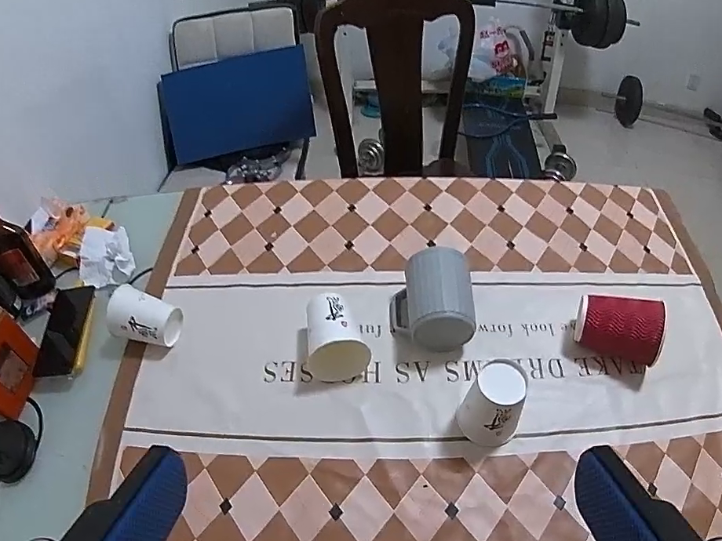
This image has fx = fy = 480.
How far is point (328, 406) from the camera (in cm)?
51.7
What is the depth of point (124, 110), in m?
1.09
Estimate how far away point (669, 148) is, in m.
2.21
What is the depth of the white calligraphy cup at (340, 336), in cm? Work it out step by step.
Real span: about 5.6 cm
Edge pixels: (307, 338), (360, 336)
Span in the image = sqrt((360 - 307)^2 + (338 - 336)^2) = 53 px
Distance from the camera = focal length * real span / span in the image = 480 * 5.6 / 53 = 50.7 cm
